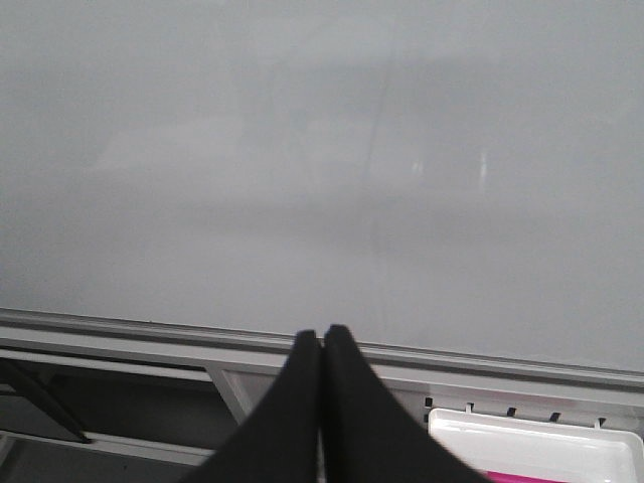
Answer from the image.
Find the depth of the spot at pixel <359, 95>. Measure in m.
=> Around 0.257 metres
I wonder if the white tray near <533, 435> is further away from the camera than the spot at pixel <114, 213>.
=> Yes
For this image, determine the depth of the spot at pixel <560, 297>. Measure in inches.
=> Around 13.2 inches
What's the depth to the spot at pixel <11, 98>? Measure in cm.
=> Around 29.3 centimetres
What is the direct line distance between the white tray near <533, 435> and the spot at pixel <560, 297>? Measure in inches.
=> Around 8.8 inches
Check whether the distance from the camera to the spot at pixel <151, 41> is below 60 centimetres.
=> Yes
